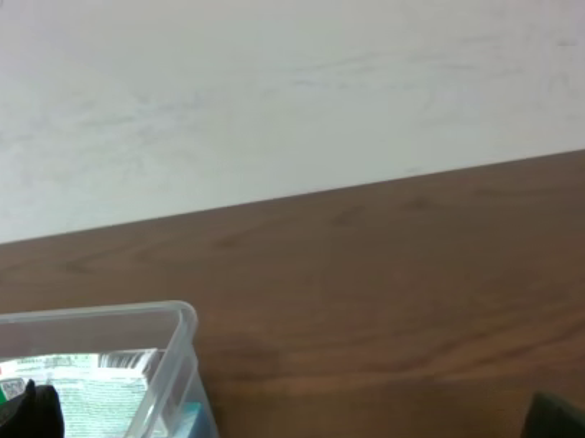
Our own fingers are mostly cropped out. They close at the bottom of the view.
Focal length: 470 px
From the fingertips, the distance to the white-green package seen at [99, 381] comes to 8.0 inches.
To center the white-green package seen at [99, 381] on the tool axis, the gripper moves 4.3 inches left and 4.0 inches down.
